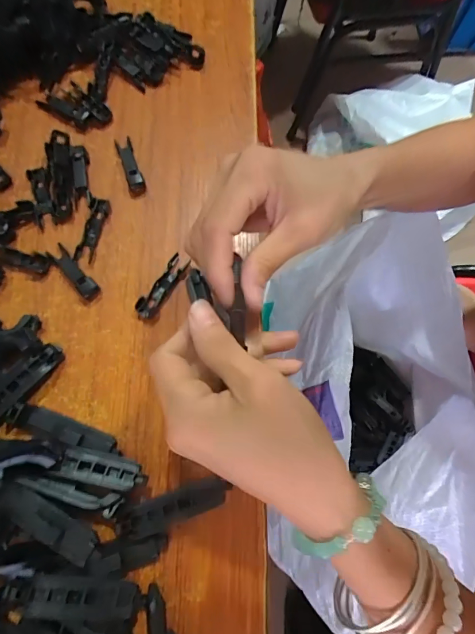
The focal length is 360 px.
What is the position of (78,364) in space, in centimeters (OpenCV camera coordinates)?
(-11.6, 3.4, 26.0)

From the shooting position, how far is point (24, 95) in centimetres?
32.9

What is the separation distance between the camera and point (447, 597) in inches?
7.04

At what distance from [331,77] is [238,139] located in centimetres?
76.7

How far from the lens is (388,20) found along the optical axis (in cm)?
78.9

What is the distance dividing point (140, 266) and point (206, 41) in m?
0.24

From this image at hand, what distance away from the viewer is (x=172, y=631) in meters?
0.21

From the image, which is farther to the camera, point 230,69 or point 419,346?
point 419,346

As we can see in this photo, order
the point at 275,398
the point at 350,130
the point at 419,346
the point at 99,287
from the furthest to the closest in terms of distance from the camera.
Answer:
the point at 350,130
the point at 419,346
the point at 99,287
the point at 275,398

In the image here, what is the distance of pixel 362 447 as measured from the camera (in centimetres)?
48.0

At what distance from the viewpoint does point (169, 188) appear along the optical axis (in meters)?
0.30

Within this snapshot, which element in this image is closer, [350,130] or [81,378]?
[81,378]

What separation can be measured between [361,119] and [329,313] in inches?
27.04

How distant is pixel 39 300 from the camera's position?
0.28 m

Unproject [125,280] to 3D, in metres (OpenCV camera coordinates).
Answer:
(-0.087, -0.029, 0.280)

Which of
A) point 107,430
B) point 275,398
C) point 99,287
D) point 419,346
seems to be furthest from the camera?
point 419,346

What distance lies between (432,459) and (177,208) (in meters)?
0.34

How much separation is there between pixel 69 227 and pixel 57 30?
183mm

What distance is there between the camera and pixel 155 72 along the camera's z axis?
1.081 feet

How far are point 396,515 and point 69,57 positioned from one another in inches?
21.52

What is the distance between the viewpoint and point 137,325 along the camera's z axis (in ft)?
0.88

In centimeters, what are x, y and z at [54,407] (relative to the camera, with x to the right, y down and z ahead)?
(-12.9, 6.4, 25.1)

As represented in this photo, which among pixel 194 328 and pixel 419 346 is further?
pixel 419 346
